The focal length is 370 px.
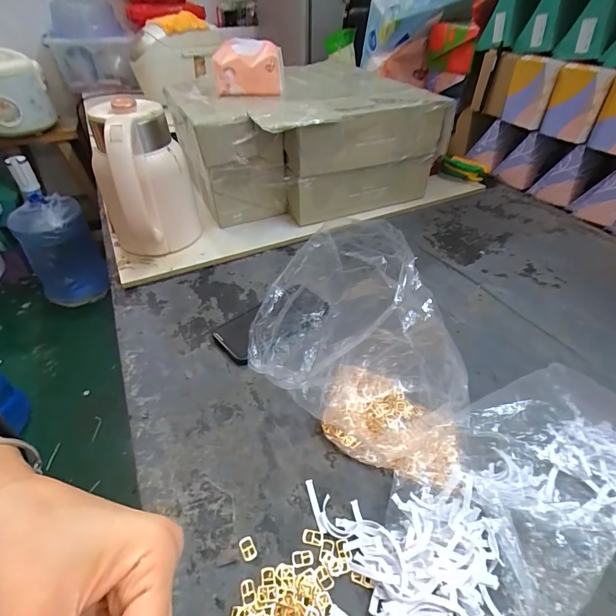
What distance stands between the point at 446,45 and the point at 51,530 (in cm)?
110.0

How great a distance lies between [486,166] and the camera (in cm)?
85.7

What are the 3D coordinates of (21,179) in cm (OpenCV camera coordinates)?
(-113.1, -50.9, 144.8)

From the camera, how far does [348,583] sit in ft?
1.02

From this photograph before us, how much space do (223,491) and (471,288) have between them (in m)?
0.47

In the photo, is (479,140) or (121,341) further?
(479,140)

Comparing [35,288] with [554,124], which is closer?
[554,124]

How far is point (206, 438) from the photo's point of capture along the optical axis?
41.2 centimetres

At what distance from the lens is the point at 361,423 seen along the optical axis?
0.41 m

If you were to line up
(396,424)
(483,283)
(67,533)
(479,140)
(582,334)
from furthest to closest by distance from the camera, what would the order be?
(479,140) > (483,283) > (582,334) > (396,424) > (67,533)

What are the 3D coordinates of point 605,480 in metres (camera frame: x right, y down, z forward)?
(0.298, 0.173, 0.368)

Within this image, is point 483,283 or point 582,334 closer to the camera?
point 582,334

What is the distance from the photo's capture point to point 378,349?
275 millimetres

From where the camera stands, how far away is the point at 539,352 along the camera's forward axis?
0.50 metres

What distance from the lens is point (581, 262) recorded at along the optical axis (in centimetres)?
64.8

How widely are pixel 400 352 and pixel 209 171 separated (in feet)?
1.79

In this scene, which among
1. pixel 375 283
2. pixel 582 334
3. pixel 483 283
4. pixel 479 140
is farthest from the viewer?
pixel 479 140

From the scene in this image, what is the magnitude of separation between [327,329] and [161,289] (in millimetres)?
364

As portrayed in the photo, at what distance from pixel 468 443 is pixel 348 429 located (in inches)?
4.87

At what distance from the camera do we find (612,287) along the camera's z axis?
1.968 ft

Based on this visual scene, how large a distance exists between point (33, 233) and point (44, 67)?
0.86m

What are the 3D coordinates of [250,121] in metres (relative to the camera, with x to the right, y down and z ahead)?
(-0.100, -0.321, 0.631)

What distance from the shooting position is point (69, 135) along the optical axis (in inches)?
66.79
